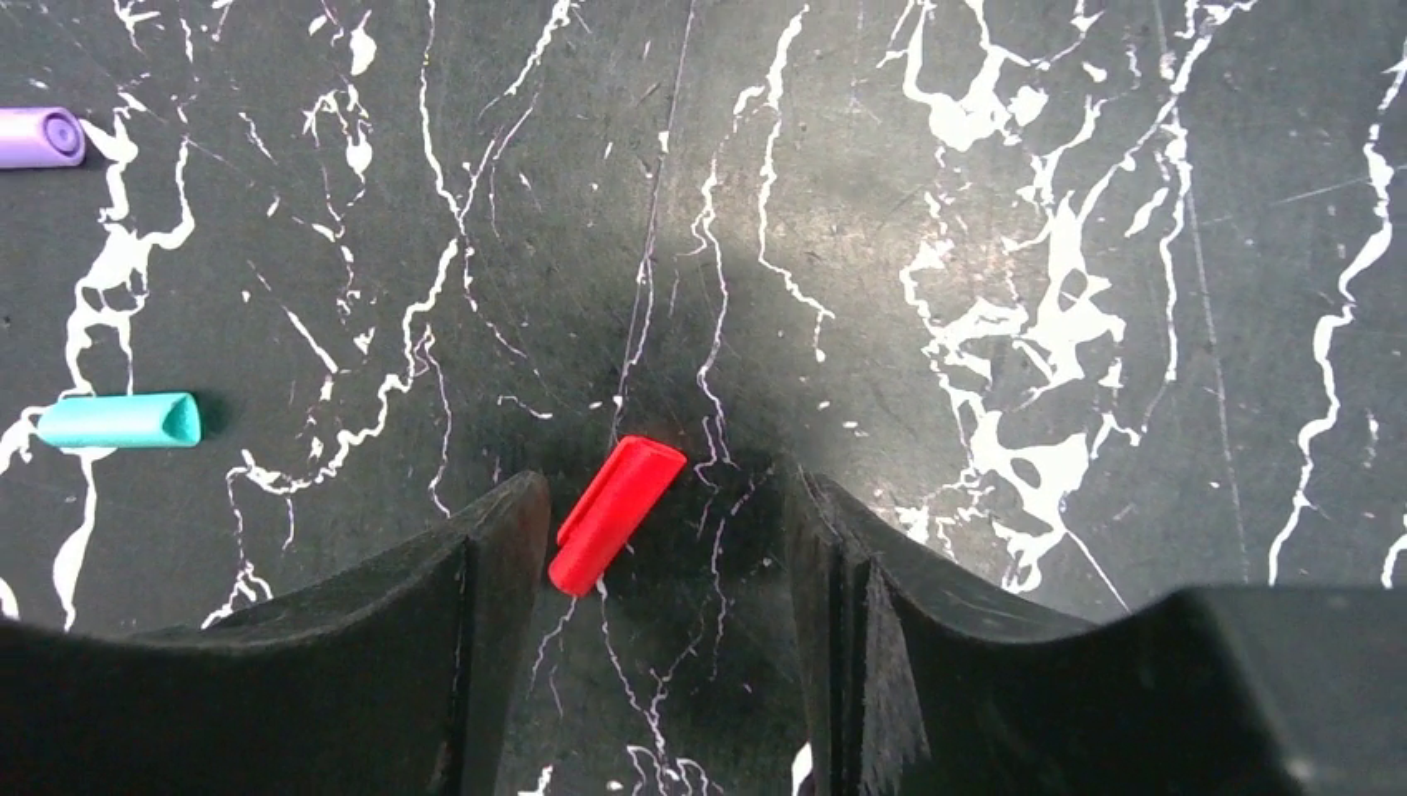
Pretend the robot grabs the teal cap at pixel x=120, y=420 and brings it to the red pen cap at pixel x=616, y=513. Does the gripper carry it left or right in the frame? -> right
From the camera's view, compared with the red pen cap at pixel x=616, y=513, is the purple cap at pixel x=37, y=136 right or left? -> left
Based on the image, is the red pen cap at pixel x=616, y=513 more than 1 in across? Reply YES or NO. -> NO
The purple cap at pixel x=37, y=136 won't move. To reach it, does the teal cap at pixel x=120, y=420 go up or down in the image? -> up
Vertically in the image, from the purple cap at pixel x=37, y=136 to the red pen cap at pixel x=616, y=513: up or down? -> down
